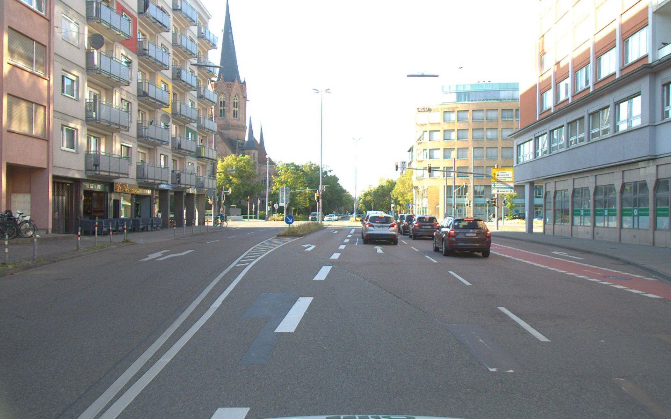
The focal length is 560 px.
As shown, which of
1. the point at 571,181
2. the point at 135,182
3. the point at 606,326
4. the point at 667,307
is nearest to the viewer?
the point at 606,326

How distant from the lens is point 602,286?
12.4 meters

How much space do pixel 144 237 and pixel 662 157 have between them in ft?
90.3

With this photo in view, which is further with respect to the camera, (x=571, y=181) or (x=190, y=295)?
(x=571, y=181)

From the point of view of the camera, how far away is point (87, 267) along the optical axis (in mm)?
16387

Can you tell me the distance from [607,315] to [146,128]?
125ft

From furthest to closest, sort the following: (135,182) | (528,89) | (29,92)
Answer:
(528,89) > (135,182) > (29,92)

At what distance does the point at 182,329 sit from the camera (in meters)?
7.29

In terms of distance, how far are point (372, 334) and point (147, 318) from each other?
11.3 feet

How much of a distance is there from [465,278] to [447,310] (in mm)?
4731

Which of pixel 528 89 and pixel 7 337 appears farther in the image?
pixel 528 89

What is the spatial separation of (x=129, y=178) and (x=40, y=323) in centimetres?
3247

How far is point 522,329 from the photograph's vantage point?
7.42 meters

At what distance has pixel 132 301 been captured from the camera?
9.77 meters

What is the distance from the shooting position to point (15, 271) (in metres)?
14.9

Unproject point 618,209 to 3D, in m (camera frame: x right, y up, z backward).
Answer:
(14.88, -0.17, -30.29)

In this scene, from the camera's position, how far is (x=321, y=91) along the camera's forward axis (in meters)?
62.5

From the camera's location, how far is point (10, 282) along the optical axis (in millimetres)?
13088

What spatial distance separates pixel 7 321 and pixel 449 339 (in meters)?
6.46

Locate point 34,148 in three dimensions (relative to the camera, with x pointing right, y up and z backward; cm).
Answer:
(-1469, 263, -2703)

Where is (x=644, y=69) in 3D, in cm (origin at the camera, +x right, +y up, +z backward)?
(1412, 607, -2628)

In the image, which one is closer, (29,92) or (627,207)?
(29,92)

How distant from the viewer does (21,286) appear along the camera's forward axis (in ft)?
40.3
